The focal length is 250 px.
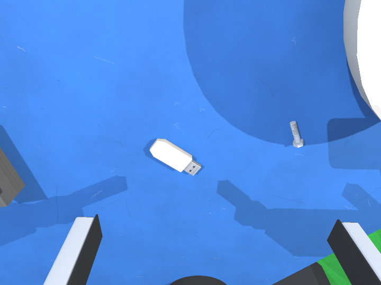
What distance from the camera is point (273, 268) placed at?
0.31 metres

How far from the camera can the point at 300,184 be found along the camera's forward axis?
244 mm

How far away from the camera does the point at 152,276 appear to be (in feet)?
1.04

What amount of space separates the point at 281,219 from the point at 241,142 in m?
0.11

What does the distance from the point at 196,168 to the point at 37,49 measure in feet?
0.50

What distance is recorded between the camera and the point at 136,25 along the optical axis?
172 mm

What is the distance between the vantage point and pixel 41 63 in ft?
0.60

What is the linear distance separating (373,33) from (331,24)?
28mm

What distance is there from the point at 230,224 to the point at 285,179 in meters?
0.08

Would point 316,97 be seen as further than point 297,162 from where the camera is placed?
No

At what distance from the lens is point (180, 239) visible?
0.28m

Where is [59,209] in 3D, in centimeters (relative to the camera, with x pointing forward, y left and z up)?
(25.9, 13.7, -7.0)

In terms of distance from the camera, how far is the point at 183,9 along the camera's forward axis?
0.547ft

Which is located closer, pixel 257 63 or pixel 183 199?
pixel 257 63

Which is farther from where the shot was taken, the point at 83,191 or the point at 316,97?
the point at 83,191

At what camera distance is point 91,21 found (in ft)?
0.56

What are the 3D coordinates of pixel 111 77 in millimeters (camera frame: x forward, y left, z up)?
(190, 60, 49)
